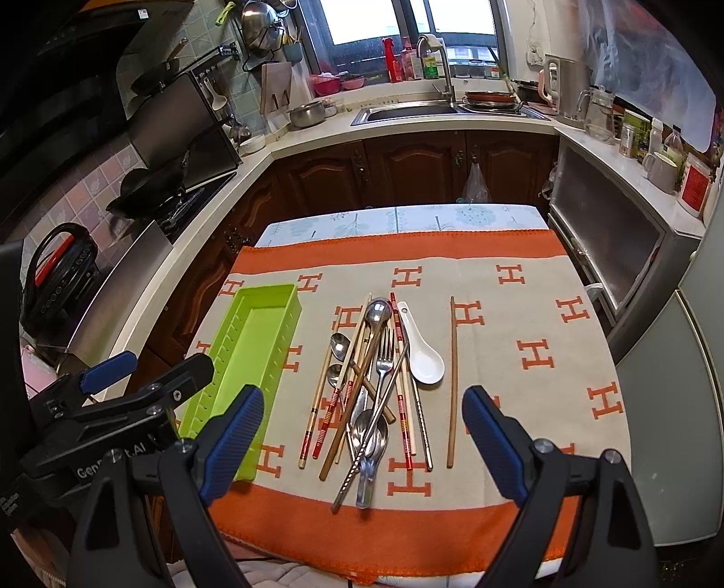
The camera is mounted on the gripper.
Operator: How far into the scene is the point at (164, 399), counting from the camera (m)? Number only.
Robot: 0.098
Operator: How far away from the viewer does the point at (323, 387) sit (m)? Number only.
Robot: 0.350
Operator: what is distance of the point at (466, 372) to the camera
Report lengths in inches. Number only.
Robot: 12.7
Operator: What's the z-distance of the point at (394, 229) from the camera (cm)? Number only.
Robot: 54.7
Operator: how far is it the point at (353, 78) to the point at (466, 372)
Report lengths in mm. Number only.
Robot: 1477
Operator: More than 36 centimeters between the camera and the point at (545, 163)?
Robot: Yes.
